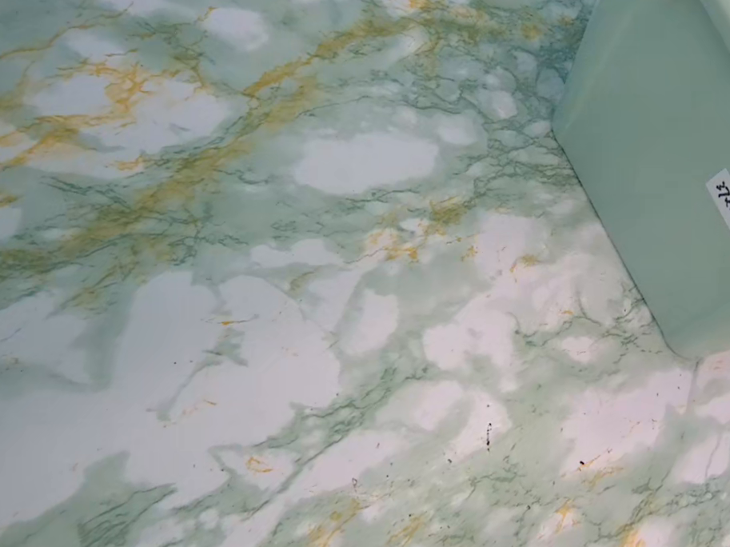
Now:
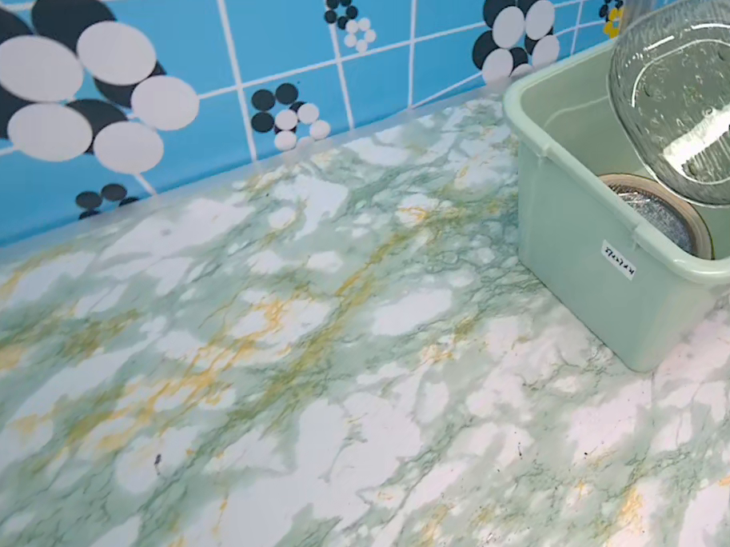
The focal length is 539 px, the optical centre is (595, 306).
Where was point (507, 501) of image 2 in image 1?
[452, 513]
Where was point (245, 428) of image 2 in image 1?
[26, 287]
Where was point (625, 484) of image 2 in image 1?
[626, 521]
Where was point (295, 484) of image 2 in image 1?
[103, 412]
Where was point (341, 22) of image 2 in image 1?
out of view
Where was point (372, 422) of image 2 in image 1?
[263, 334]
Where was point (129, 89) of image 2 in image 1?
out of view
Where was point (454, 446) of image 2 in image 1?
[389, 407]
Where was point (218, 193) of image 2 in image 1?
out of view
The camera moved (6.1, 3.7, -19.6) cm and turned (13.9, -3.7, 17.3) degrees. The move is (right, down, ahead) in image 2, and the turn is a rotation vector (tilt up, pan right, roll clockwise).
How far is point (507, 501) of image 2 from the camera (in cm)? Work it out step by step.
Same point in image 1: (452, 513)
Lens distortion: small, but non-square pixels can throw off triangulation
Estimated depth ≈ 46.5 cm
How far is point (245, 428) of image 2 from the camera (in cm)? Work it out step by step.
Same point in image 1: (26, 287)
Lens distortion: small, but non-square pixels can throw off triangulation
Estimated depth ≈ 45.4 cm
